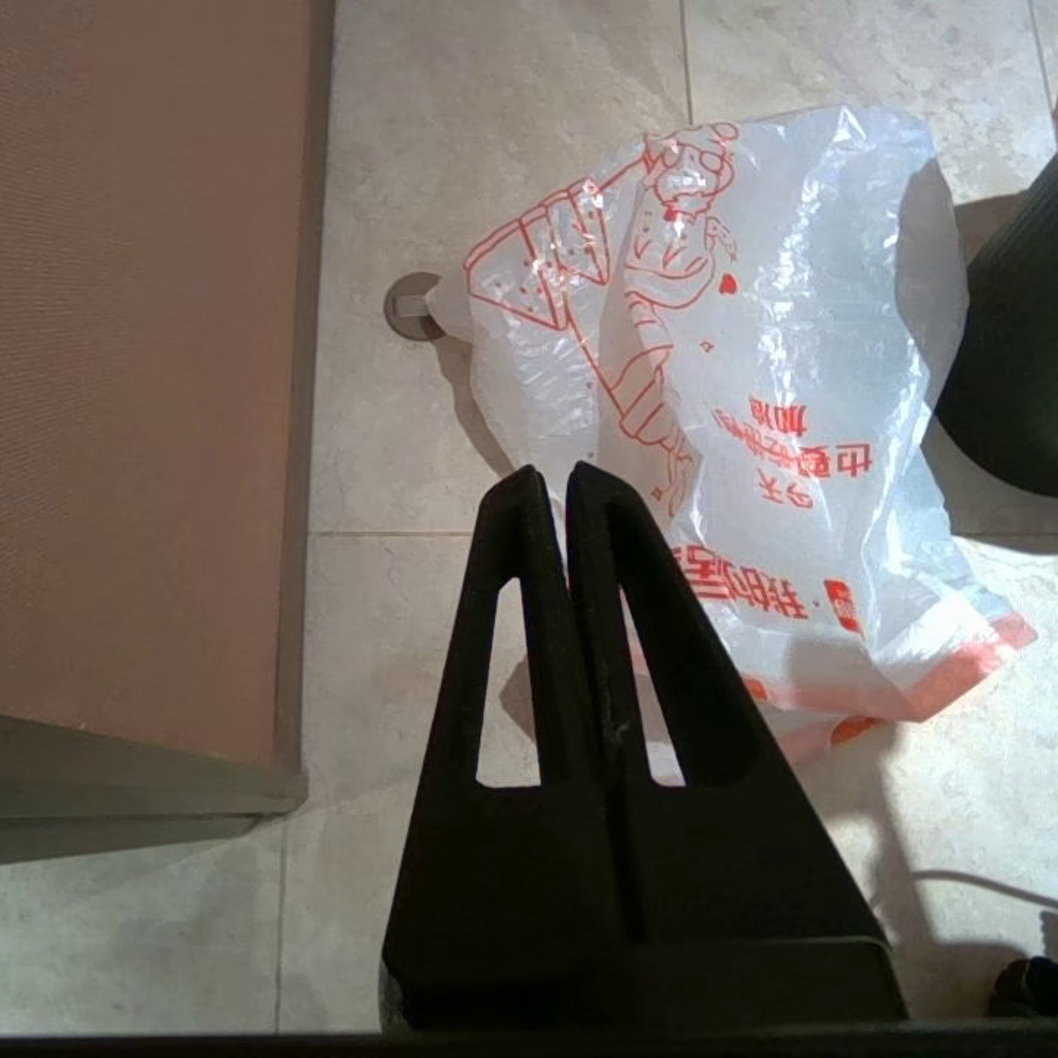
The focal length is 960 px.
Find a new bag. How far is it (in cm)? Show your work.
Position in the image: (751, 384)
Edge pixels: (616, 157), (944, 707)
Apparent span = sqrt((944 - 616)^2 + (707 - 157)^2) = 640 px
Actual span ≈ 40.6 cm
Distance = focal length * actual span / apparent span = 960 * 40.6 / 640 = 60.9 cm
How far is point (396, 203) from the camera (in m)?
0.791
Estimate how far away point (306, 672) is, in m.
0.662
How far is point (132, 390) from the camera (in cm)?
39.3
